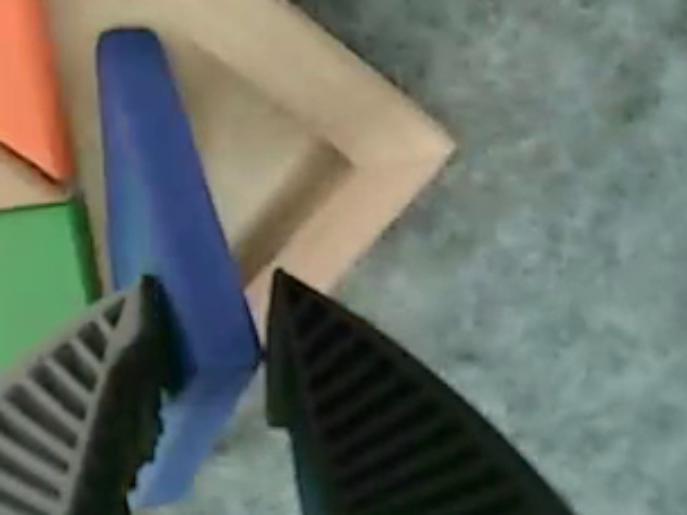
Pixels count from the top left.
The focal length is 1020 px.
Prompt: Camera-to-tray located at column 392, row 152 range?
Response: About 13.3 centimeters.

Prompt: Taking the spot at column 464, row 498 as the reference, how far behind it is the spot at column 665, row 23 in depth?
Response: 4.7 centimeters.

Prompt: Tell me the distance from the viewpoint to the spot at column 439, row 290.
Response: That's 15.4 centimeters.

Prompt: checking depth order, the spot at column 466, row 57 or the spot at column 480, row 484 nearer the camera?
Response: The spot at column 480, row 484 is closest.

Prompt: Compute the depth of the spot at column 484, row 333 in camera coordinates.
Response: The camera is 15.8 centimeters from the spot at column 484, row 333.

